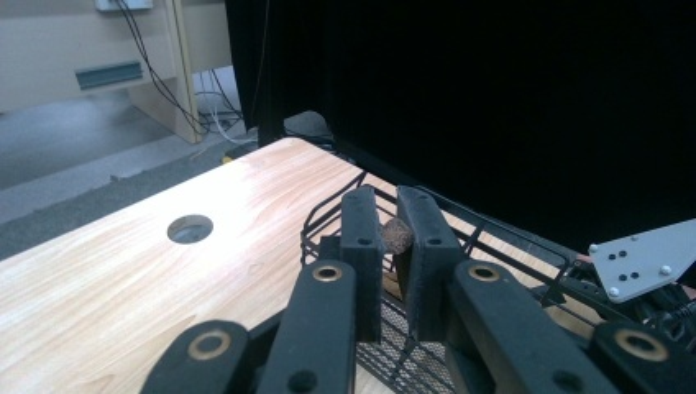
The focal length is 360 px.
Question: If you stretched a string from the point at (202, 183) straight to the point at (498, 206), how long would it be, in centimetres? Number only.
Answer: 99.6

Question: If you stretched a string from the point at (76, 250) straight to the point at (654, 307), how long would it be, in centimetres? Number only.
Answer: 51.3

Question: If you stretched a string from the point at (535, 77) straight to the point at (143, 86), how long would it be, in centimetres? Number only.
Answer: 174.1

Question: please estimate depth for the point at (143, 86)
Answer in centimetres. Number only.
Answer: 176.2

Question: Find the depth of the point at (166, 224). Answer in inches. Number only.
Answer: 16.3

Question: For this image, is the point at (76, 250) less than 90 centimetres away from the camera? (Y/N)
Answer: Y

